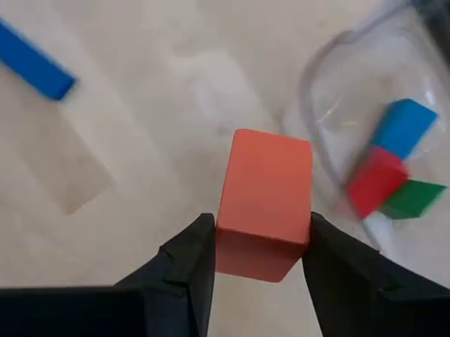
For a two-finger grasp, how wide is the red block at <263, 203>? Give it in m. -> 0.028
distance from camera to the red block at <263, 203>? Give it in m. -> 0.094
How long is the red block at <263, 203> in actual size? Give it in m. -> 0.057
